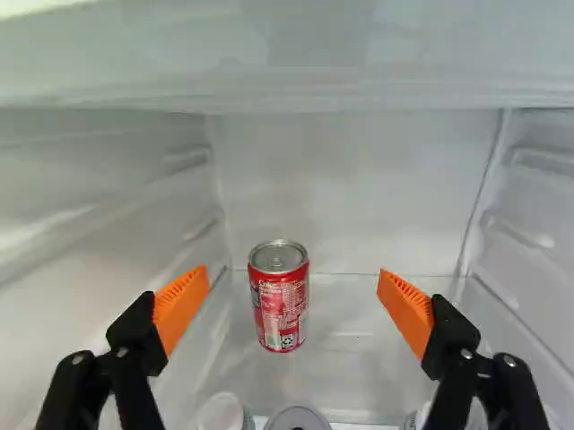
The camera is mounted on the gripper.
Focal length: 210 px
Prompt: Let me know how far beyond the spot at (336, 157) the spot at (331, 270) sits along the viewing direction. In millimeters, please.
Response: About 68 millimeters further away.

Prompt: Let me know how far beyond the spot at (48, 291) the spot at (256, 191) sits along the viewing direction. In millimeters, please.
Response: About 201 millimeters further away.

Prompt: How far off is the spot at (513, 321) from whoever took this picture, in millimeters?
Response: 251 millimeters or so.

